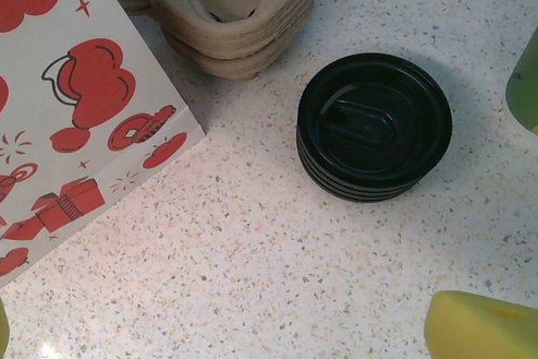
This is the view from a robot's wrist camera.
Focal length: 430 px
Distance between end-effector fingertips and the bag at 19,106?
Answer: 151 millimeters away.
